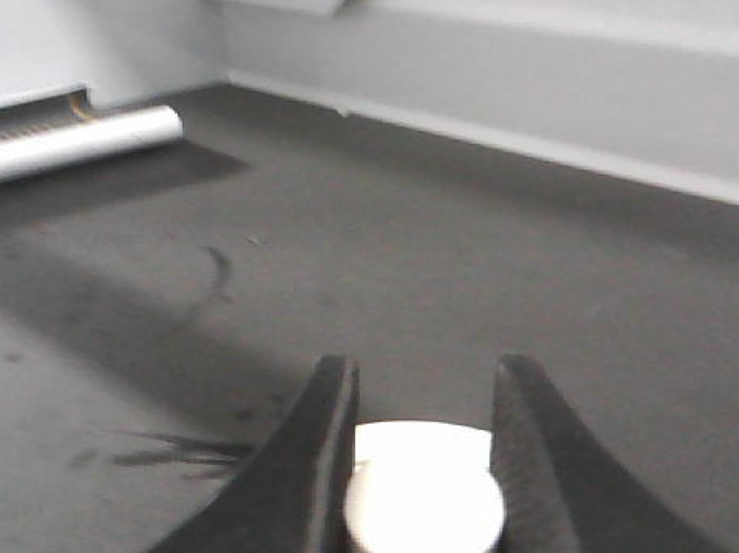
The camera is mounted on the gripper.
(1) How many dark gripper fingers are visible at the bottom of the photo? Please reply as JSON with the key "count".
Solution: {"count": 2}
(2) For this image, determine the depth of the spot seen at (424, 509). I need it in cm.
Solution: 9.5 centimeters, roughly.
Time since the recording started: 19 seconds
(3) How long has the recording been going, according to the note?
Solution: The recording has been going for 19 seconds.
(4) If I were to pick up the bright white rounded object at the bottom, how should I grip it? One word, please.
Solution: Gently
(5) Estimate the distance from the camera to the spot at pixel (242, 513). I need it in cm.
Solution: I'd say 7.9 centimeters.
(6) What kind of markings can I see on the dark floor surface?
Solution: Dark scuffs and smudges
(7) Is the spot at pixel (549, 491) in front of the spot at pixel (99, 189), as seen from the camera? Yes or no?
Solution: yes
